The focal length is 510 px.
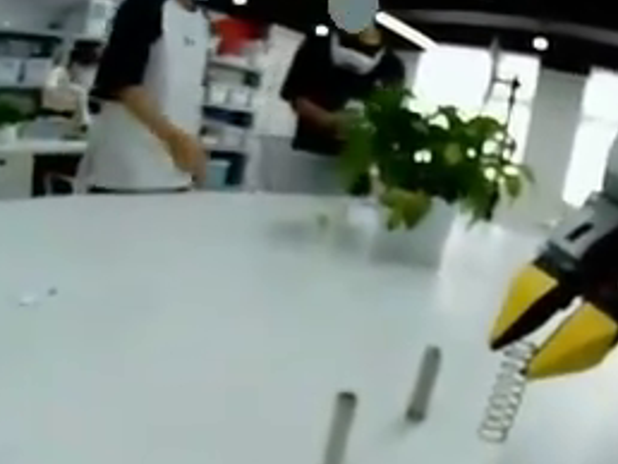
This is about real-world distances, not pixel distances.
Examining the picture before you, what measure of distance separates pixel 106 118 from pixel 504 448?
1270 millimetres

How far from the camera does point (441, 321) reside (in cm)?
61.3

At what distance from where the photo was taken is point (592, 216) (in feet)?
0.836

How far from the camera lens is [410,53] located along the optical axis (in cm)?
569.0

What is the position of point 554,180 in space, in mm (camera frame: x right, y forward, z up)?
(2391, 4604, 594)

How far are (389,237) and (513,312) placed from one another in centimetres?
71.5

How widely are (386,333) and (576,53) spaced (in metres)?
5.223

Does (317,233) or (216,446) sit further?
(317,233)

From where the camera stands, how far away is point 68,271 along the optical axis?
22.76 inches

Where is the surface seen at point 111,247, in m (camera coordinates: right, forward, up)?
(-0.291, 0.713, -0.014)

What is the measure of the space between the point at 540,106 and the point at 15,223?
4937mm

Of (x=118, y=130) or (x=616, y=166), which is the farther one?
(x=118, y=130)

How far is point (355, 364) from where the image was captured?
44.1 centimetres

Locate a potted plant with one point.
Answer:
(432, 161)

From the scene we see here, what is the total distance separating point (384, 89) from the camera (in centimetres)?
94.3

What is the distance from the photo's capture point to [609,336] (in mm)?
193

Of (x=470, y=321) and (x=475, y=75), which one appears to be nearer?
(x=470, y=321)

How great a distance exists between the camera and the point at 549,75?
4.532 meters
